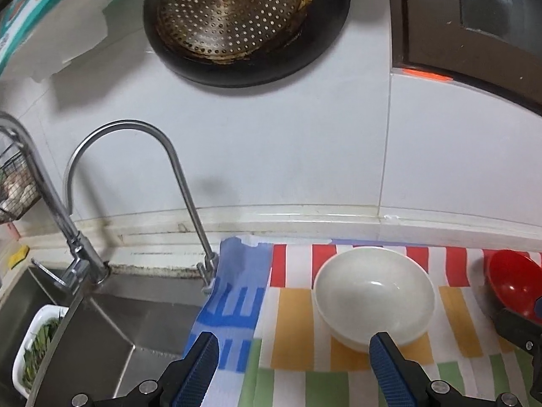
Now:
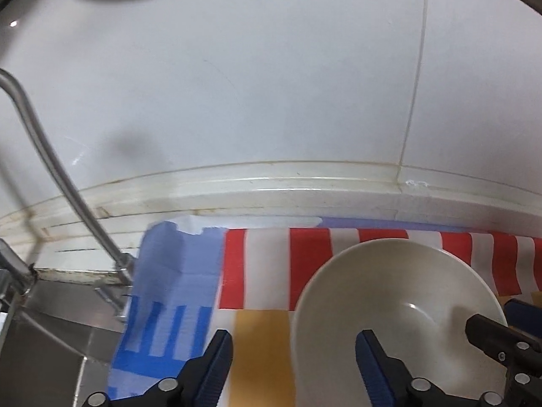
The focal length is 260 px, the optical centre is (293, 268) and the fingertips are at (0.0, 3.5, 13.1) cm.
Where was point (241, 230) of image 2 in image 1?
[283, 245]
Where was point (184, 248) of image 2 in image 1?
[246, 254]
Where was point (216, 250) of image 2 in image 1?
[267, 256]
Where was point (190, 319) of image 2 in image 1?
[250, 295]
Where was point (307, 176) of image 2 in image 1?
[323, 213]
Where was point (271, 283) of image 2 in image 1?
[302, 275]
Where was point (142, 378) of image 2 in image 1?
[216, 328]
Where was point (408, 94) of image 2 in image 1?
[380, 164]
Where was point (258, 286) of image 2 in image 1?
[294, 276]
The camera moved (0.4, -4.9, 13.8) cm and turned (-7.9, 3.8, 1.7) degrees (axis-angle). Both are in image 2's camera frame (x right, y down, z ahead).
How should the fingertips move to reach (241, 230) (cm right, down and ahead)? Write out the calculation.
In image 1: (283, 245)
Lens distortion: small
Without the rotation = (283, 245) rotated by (7.9, -3.8, -1.7) degrees = (264, 209)
Disparity in x = 264 − 241 = 23 px
Pixels from centre = 264 − 293 = -29 px
Depth = (focal length × move right − pixels from centre × move ahead) ÷ disparity = (260 × 0.4 − (-29) × 13.8) ÷ 23 = (104 − (-400.2)) ÷ 23 = 504.2 ÷ 23 = 21.9 cm
Right of the camera ≈ -4.5 cm
Down from the camera ≈ -3.3 cm
Offset = (right, down, depth) − fingertips = (-4.5, -3.3, 21.9) − (0.0, 3.5, 13.1) = (-4.5, -6.8, 8.8) cm
Between the fingers? no
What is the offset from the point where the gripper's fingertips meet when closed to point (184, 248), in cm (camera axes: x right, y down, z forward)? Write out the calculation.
In image 1: (246, 254)
Lens distortion: too large to triangulate
Estimated depth ≈ 21.4 cm
Right of the camera ≈ -9.6 cm
Down from the camera ≈ -1.8 cm
Offset = (right, down, depth) − fingertips = (-9.6, -1.8, 21.4) − (0.0, 3.5, 13.1) = (-9.6, -5.3, 8.3) cm
Between the fingers? no
